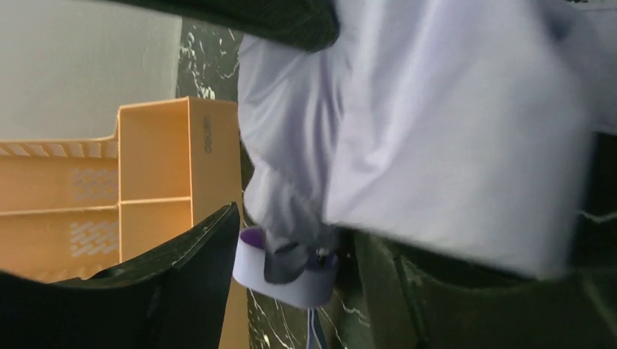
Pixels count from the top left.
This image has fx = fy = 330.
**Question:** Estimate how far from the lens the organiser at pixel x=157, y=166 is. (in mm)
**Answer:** 293 mm

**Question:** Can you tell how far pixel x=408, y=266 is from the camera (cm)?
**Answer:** 8.3 cm

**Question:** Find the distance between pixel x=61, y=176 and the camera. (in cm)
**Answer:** 45.6 cm

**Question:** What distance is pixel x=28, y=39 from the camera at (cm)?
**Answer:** 41.1 cm

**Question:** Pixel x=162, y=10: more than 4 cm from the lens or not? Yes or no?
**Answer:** Yes

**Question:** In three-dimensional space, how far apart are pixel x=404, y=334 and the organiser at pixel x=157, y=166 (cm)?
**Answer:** 27.4 cm

